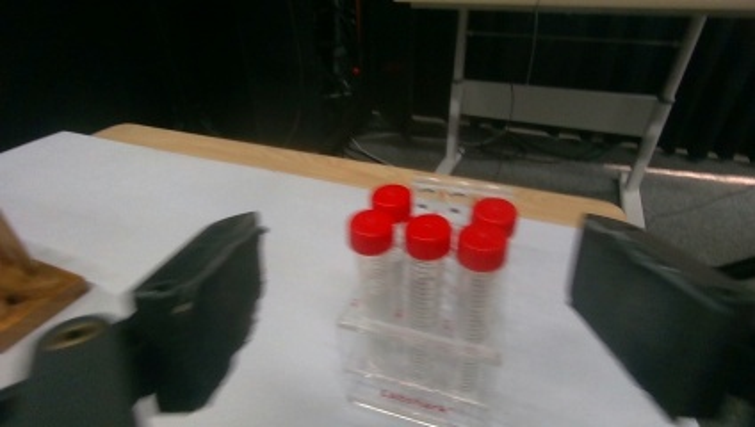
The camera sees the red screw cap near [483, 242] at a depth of 0.156 m.
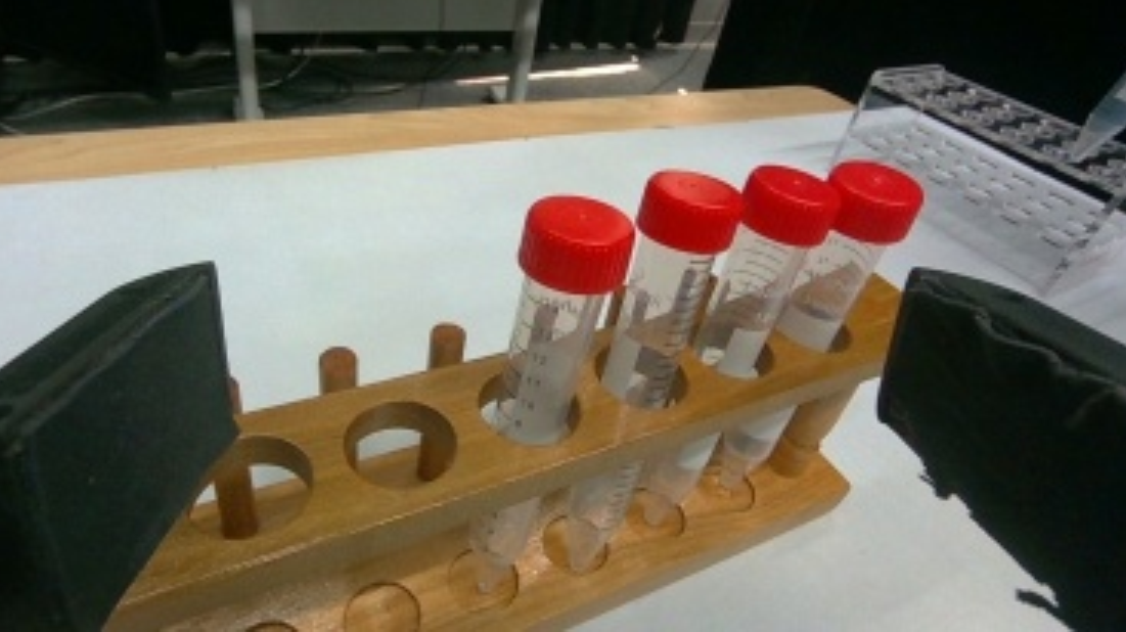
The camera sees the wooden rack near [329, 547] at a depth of 0.119 m.
